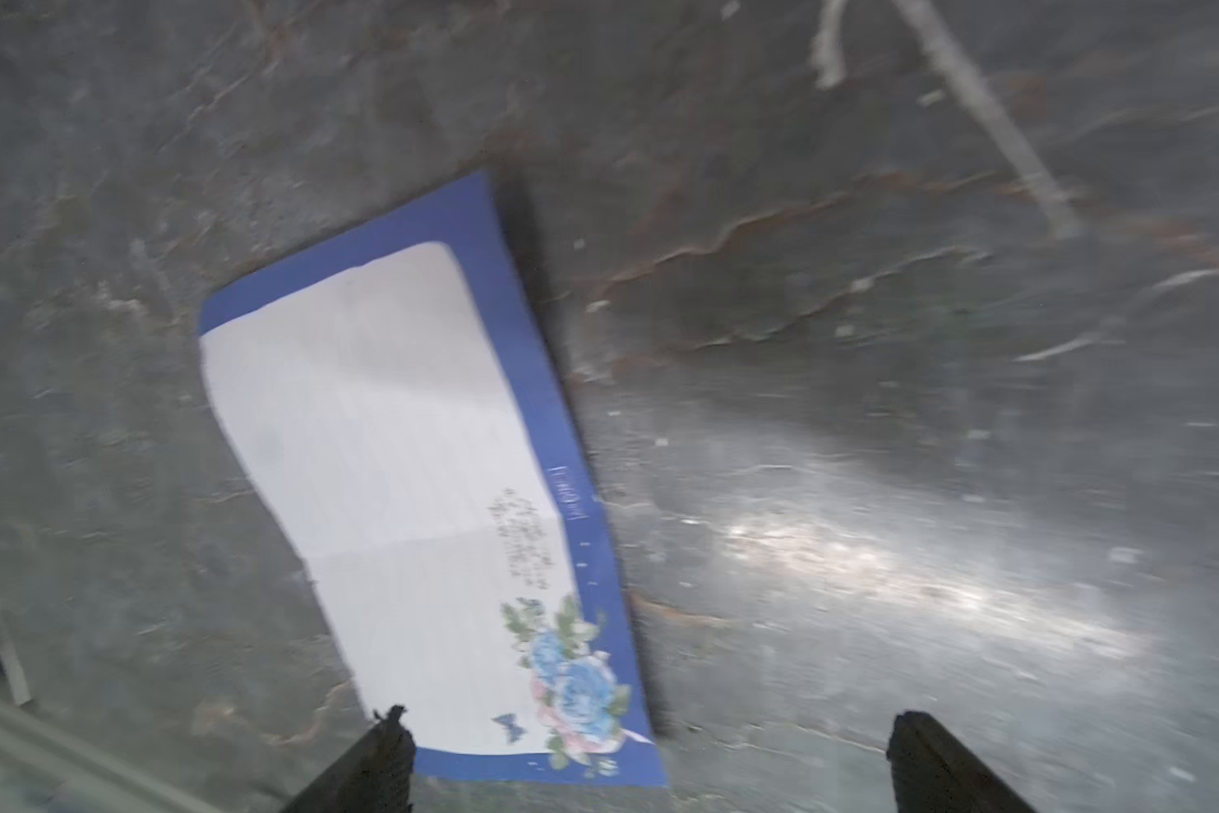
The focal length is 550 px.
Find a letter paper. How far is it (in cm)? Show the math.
Location: (394, 482)
Opposite edges: (332, 238), (517, 780)
Span in pixels = √((517 − 332)² + (780 − 238)²) = 573 px
Physical span ≈ 17.3 cm
Distance from the camera = focal length × physical span ÷ span in pixels = 550 × 17.3 ÷ 573 = 16.6 cm
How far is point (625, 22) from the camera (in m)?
0.120
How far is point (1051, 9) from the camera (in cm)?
10.0
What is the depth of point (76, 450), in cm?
21.8
